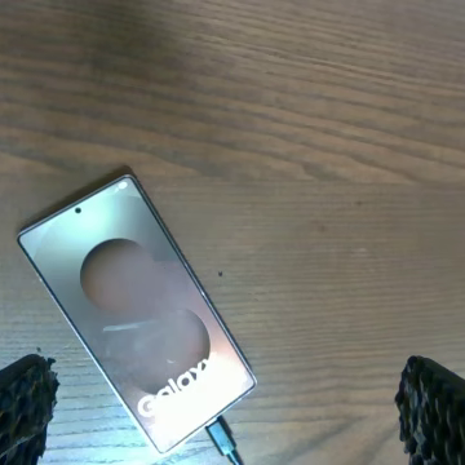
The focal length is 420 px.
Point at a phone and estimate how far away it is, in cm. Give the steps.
Pixel: (102, 252)
Edge pixels: (72, 202), (208, 422)
Span in pixels = √((208 - 72)² + (422 - 202)²) = 259 px
Physical span ≈ 16.4 cm
Distance from the camera = focal length × physical span / span in pixels = 420 × 16.4 / 259 = 26.6 cm
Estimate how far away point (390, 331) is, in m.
0.333
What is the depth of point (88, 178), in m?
0.264
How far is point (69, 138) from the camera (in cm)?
26.2
